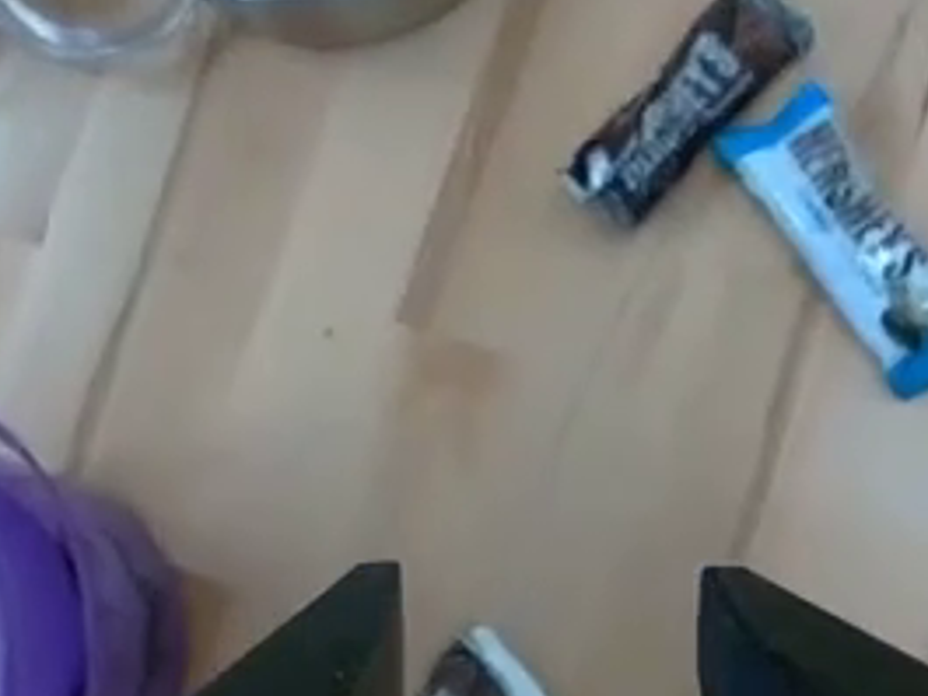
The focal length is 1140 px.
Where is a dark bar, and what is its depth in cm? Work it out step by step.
Pixel: (688, 92)
Opposite edges: (589, 200), (785, 0)
Size in the image = √((785 − 589)² + (200 − 0)²) = 280 px
Actual size ≈ 7.9 cm
Distance = focal length × actual size ÷ size in the image = 1140 × 7.9 ÷ 280 = 32.2 cm
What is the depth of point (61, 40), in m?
0.384
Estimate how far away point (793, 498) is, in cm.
31.8
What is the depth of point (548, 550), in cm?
33.4
